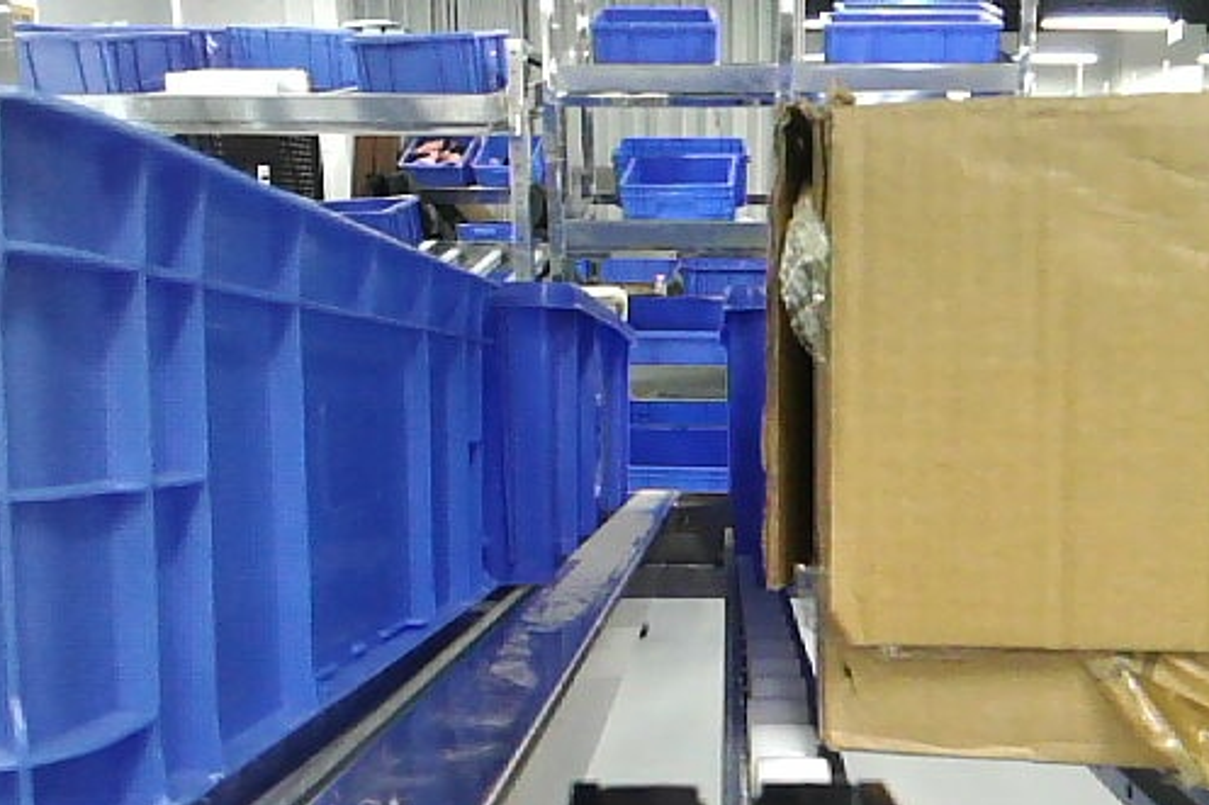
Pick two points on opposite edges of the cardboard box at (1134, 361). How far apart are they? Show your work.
Physical span ≈ 18.5 cm
Edges: (1134, 98), (1134, 764)
Apparent span = 764 − 98 = 666 px
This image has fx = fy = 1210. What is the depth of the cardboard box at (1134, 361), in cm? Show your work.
Distance from the camera = focal length × physical span / apparent span = 1210 × 18.5 / 666 = 33.6 cm
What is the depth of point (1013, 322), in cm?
33.8
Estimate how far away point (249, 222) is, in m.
0.325
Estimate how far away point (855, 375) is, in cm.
34.4
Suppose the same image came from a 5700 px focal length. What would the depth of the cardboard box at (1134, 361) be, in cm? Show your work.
Distance from the camera = focal length × physical span / apparent span = 5700 × 18.5 / 666 = 158.3 cm
